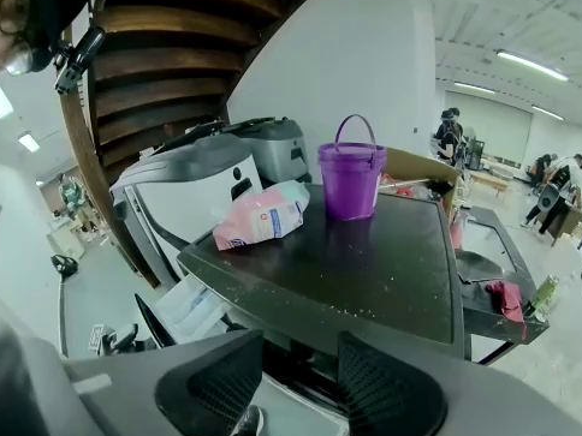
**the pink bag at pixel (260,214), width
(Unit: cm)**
Around 10.2 cm

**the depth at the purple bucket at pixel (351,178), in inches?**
Around 15.0 in

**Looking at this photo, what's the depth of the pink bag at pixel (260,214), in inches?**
Around 14.4 in

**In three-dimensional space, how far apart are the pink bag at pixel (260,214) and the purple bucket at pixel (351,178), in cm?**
Around 21.4 cm

